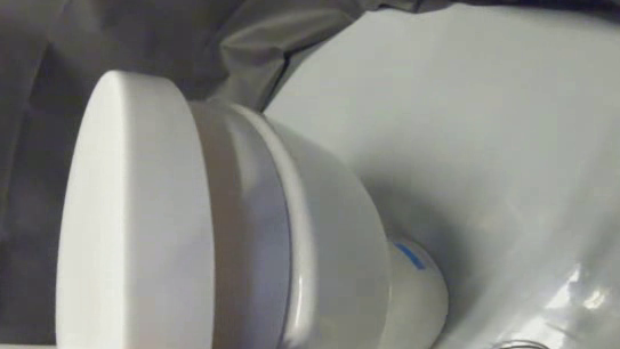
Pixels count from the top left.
Now find how far the spot at x=48, y=33 is from the spot at x=146, y=62. Report lengths in inches. Round it. Leave out the unit.
10
Straight-line distance, the spot at x=456, y=260 to the spot at x=39, y=113 (inches)? Round it. Leave out the unit.
34
How far is the spot at x=490, y=267 from the spot at x=357, y=48 (inches)? Round it. Leave out the unit.
21
distance from camera to the spot at x=39, y=113 (inches)? Round it. Leave out the unit.
26
